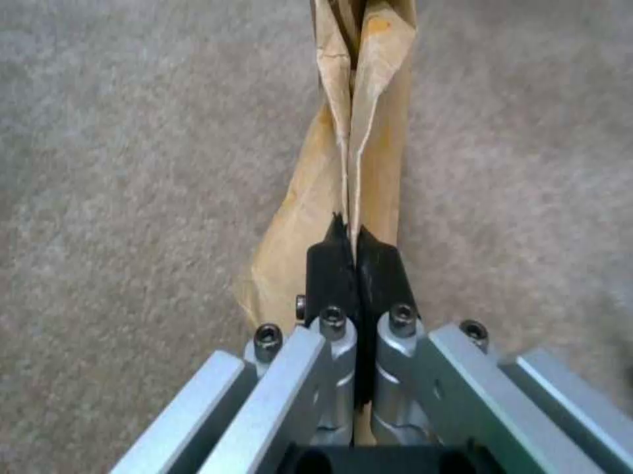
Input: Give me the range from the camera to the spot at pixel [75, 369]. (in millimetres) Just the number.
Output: 145
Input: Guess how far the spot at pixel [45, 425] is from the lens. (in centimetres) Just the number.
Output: 13.4
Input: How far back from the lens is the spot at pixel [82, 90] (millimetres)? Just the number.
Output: 225
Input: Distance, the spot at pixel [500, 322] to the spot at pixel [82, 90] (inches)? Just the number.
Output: 11.4
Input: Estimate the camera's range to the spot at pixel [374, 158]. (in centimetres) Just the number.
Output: 14.7
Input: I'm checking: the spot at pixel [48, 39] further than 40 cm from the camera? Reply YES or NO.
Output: NO
